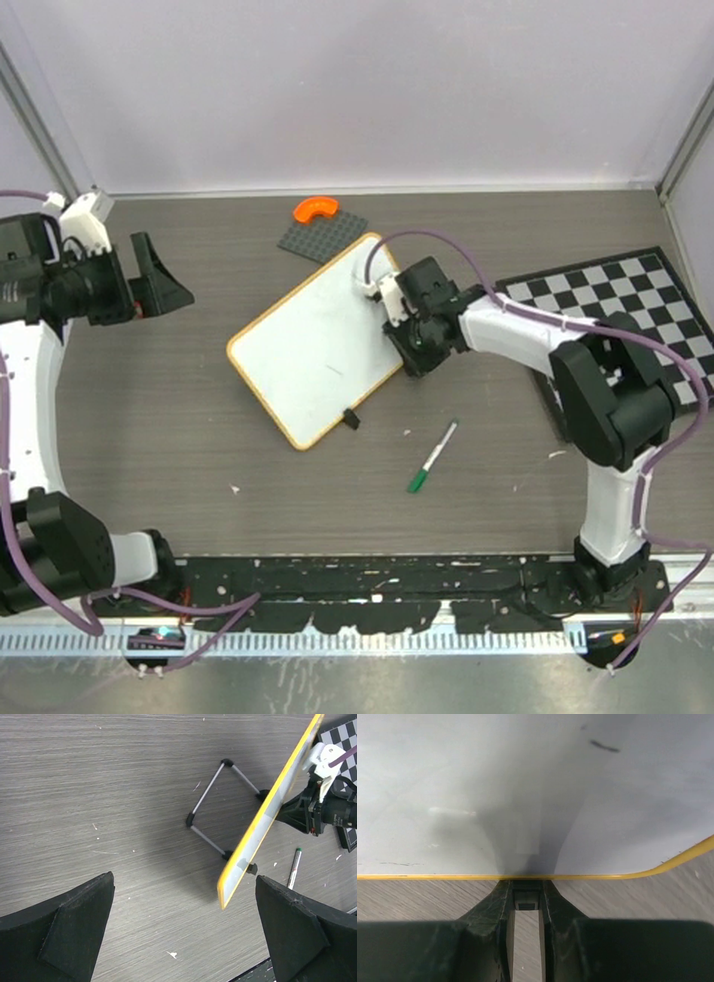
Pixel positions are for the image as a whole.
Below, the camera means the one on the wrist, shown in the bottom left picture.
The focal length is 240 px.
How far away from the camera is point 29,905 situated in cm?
32.0

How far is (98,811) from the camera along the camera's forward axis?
1.167ft

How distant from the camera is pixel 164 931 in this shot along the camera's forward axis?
0.40 meters

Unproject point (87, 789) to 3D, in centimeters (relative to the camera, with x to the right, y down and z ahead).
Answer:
(-12.9, -8.3, 35.0)

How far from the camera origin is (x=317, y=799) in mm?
376

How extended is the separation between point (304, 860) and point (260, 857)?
14.1 cm

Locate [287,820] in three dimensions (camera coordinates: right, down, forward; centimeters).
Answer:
(21.6, -5.5, 46.9)

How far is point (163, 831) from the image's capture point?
400 mm

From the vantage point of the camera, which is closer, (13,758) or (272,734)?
(13,758)

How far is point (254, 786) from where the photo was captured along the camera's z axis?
0.48 metres

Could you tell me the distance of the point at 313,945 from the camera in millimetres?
79

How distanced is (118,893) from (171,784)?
0.19 metres

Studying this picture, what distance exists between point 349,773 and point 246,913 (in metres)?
0.45

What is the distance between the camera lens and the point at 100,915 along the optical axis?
0.421ft

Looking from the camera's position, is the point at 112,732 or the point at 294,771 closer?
the point at 294,771

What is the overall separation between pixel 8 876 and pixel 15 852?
0.03 metres

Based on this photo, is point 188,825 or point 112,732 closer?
point 112,732

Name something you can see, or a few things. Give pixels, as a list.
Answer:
- wire stand (213, 809)
